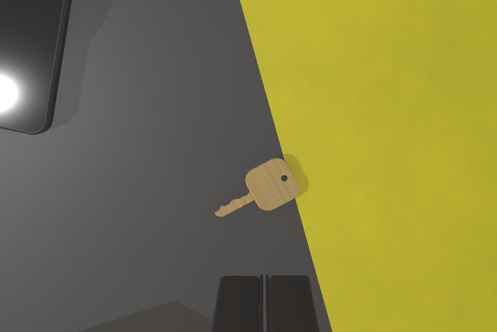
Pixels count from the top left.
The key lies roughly 6.0 in from the fingertips.
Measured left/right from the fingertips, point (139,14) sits 2.8 in left.
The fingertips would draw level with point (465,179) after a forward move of 6.1 in.
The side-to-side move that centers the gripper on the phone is 5.7 in left.
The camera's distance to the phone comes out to 10.2 in.
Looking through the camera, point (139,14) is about 10.5 in away.
